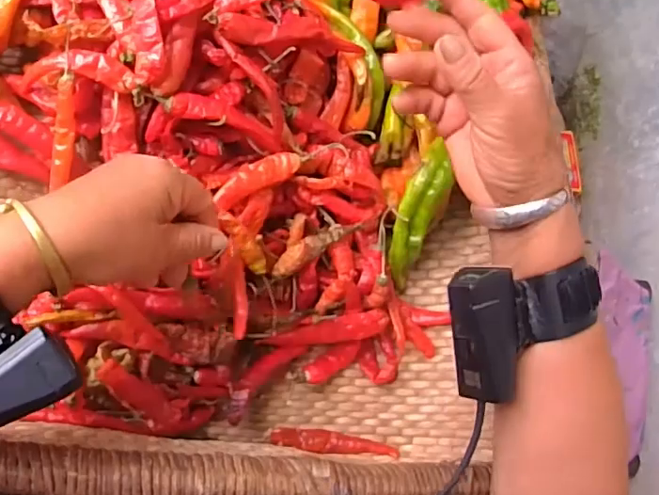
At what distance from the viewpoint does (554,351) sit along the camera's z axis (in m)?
0.297

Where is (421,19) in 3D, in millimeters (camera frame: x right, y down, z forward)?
(57, -121, 302)

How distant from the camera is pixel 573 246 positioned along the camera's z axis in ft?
0.971

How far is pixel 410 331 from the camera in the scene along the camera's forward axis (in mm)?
455

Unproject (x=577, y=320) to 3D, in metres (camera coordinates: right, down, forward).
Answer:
(0.139, 0.041, 0.296)

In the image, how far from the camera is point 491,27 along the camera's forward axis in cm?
29.2

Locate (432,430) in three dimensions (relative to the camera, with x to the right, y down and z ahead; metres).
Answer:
(0.089, 0.141, 0.440)

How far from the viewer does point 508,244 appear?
309 mm

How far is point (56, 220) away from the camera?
236mm

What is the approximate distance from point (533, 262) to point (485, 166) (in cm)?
5.6

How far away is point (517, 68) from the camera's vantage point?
28.7 centimetres

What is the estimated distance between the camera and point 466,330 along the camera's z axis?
11.52 inches

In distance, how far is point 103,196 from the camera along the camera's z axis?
0.827 ft
